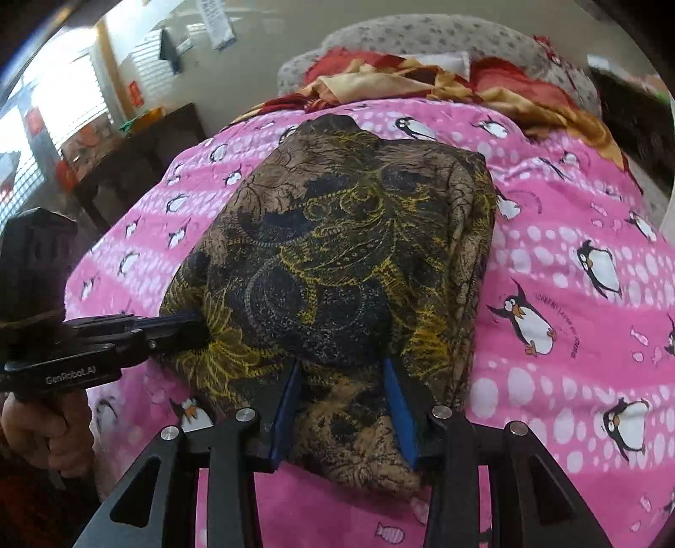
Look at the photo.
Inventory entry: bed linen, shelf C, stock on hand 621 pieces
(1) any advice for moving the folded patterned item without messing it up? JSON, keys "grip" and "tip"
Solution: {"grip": "gentle but firm, catching all the layers", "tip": "lift slowly and support it from below so it stays folded"}
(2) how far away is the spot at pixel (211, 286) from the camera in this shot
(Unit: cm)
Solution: 15.9 centimetres
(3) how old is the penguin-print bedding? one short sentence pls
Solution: The photo doesn't show how old it is, so I can't tell.
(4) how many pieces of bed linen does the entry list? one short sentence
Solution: The entry lists 621 pieces of bed linen.
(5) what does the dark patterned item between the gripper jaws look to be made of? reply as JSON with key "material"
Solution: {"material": "fabric"}
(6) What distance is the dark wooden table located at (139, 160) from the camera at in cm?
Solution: 132.3 centimetres
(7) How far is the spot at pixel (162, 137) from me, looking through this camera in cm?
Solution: 130.7 centimetres
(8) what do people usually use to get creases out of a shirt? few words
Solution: An iron or a steamer
